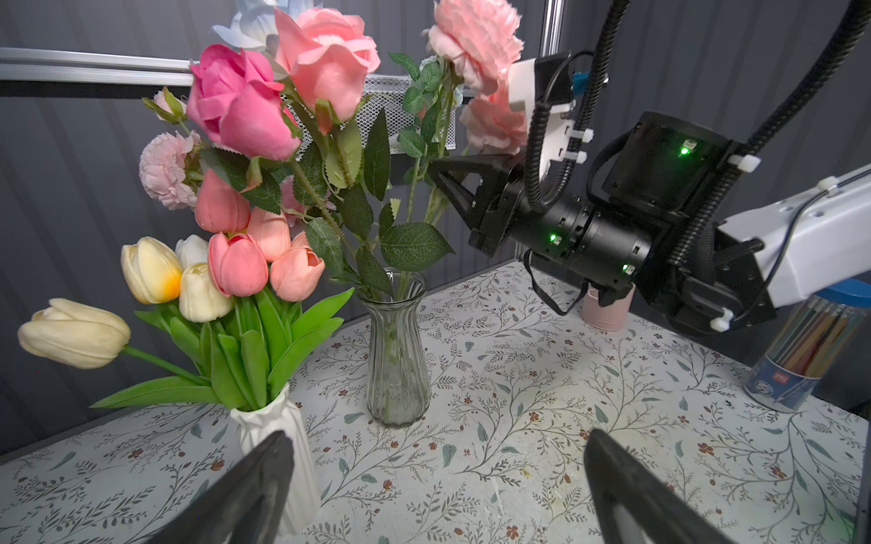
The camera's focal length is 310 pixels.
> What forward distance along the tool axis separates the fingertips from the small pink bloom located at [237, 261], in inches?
~5.1 inches
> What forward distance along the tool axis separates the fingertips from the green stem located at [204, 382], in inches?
~4.8 inches
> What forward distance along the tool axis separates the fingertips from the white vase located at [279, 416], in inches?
~5.5 inches
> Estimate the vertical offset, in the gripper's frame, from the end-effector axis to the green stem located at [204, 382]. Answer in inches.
4.0 inches down
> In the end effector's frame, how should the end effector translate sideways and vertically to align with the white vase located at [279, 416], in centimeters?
15.0 centimeters left, then 16.1 centimeters down
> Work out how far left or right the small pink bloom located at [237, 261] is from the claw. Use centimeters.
13.7 centimeters left
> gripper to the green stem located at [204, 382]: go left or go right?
Left
